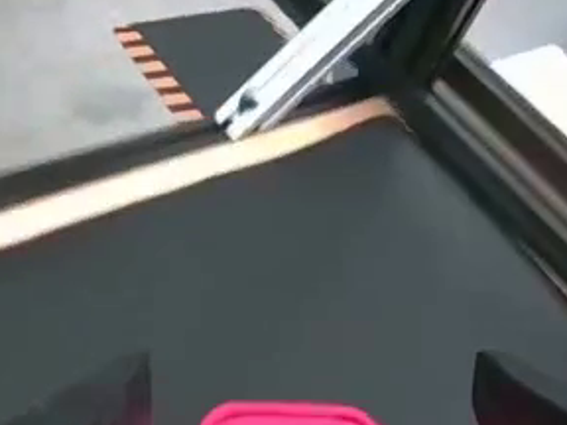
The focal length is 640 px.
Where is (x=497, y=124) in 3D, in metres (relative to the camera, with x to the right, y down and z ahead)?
(0.125, -0.051, 0.386)

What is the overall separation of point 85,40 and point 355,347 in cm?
152.3

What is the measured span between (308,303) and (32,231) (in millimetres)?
119

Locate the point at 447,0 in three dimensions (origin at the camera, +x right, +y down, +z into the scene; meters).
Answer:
(0.086, -0.111, 0.352)

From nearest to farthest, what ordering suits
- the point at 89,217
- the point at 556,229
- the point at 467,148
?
the point at 89,217 < the point at 556,229 < the point at 467,148

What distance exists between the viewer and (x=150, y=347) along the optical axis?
23.8 centimetres

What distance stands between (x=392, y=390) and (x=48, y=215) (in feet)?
0.53

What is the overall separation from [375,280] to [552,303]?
96mm

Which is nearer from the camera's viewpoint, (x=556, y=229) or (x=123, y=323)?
(x=123, y=323)

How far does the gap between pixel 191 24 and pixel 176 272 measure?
1.62m

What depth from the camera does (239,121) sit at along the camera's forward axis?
334mm

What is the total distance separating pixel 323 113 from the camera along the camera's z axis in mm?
365

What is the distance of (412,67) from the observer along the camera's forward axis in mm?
381

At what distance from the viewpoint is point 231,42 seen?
178.2 centimetres

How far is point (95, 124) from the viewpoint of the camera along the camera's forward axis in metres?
1.43

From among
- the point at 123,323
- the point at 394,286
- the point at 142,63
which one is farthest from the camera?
the point at 142,63

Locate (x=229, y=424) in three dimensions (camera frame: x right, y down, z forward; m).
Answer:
(-0.012, 0.048, 0.141)

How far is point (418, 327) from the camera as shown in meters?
0.28

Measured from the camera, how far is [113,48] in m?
1.63

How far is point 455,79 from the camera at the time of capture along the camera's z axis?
39.9cm

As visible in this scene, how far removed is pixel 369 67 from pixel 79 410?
1.132ft

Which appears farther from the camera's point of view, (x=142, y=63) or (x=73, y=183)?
(x=142, y=63)

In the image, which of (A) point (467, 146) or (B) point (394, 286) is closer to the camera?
(B) point (394, 286)
